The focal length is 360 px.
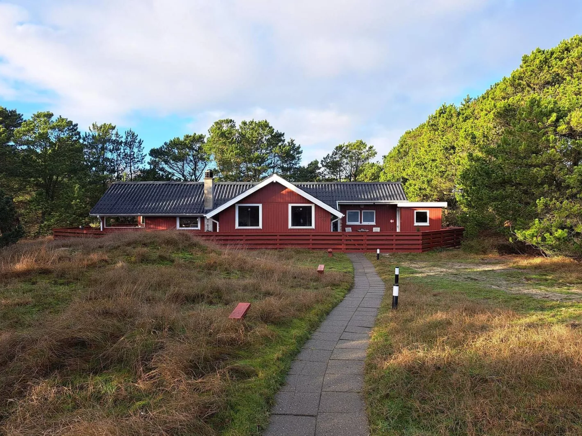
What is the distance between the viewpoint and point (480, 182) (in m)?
16.7

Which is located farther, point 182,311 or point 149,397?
point 182,311

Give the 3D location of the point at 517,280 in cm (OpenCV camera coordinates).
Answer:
(719, 200, 1137)

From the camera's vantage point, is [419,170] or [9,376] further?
[419,170]

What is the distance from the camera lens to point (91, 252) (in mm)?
11075

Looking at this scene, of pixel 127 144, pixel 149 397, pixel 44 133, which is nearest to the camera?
pixel 149 397

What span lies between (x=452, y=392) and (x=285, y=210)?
766 inches

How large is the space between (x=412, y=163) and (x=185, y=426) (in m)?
36.8

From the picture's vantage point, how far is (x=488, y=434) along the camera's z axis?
3.03 m

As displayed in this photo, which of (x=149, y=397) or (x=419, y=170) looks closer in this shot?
(x=149, y=397)

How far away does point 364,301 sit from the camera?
344 inches

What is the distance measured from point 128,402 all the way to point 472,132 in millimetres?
26259

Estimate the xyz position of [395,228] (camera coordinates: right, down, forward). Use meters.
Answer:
(7.65, 0.79, 26.35)

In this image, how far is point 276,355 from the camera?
4907 millimetres

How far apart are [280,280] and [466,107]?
96.2 ft

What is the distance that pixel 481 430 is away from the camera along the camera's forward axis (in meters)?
3.10

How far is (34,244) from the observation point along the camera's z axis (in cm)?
1367

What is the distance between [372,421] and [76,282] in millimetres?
7170

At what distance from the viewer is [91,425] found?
3.05m

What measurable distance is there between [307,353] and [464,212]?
71.0 feet

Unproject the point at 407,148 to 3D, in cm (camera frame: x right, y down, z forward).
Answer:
(1481, -881, 4578)

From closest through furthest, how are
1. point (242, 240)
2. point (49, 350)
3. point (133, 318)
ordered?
point (49, 350) < point (133, 318) < point (242, 240)

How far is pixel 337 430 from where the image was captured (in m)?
3.34
